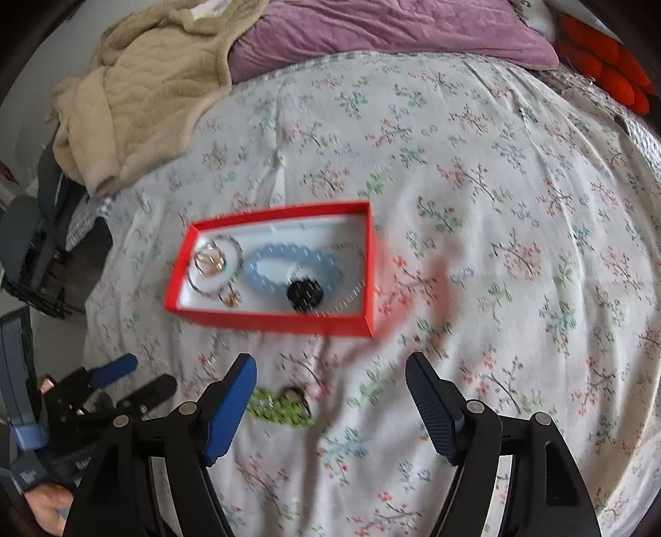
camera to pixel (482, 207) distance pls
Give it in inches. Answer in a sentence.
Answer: Pixel (482, 207) appears at a camera distance of 8.3 in.
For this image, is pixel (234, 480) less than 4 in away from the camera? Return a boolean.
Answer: false
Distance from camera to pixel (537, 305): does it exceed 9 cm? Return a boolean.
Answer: true
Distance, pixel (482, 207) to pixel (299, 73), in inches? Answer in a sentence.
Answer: The actual distance between pixel (482, 207) and pixel (299, 73) is close to 15.5 in.
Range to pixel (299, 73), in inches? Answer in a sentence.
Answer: The z-distance from the camera to pixel (299, 73) is 13.1 in.
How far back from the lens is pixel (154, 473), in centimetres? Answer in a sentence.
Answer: From the lens, pixel (154, 473) is about 18.9 cm away.
